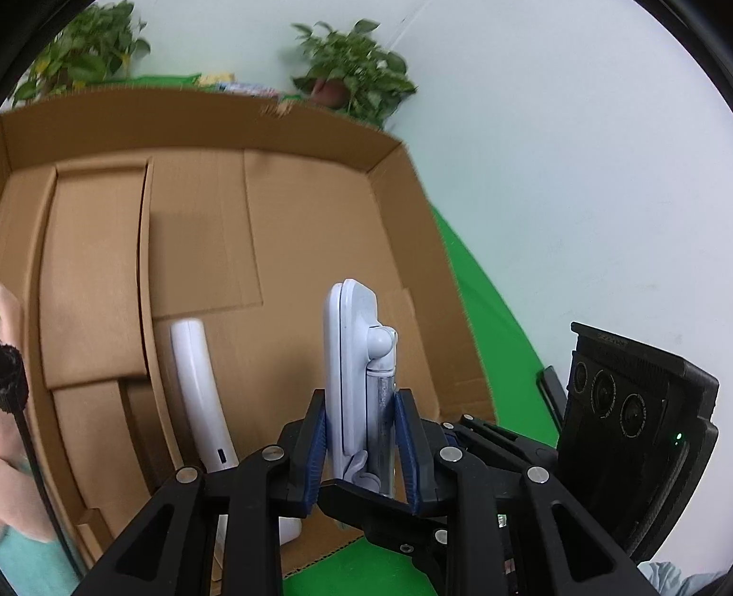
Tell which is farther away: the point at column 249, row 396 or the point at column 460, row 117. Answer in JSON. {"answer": "point at column 460, row 117"}
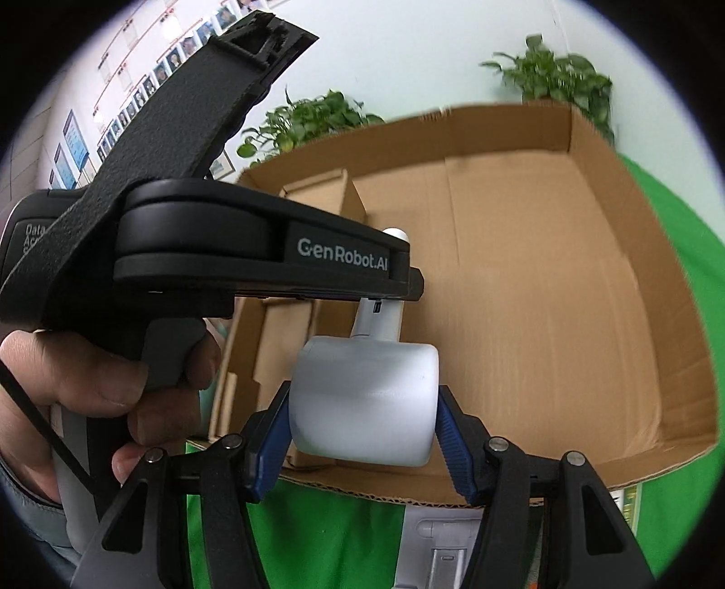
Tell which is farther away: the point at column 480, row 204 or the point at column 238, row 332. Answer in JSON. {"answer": "point at column 480, row 204"}
